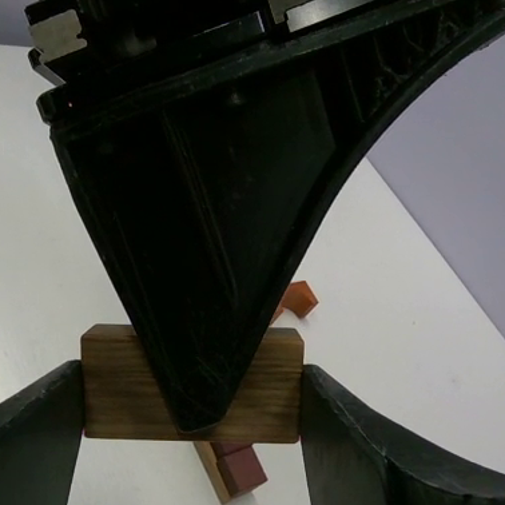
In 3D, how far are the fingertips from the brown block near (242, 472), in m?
It's 0.282 meters.

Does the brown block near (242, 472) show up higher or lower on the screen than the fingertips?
In the camera image, the brown block near (242, 472) appears lower than the fingertips.

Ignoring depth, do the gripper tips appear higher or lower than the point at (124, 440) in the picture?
In the picture, the gripper tips appear higher than the point at (124, 440).

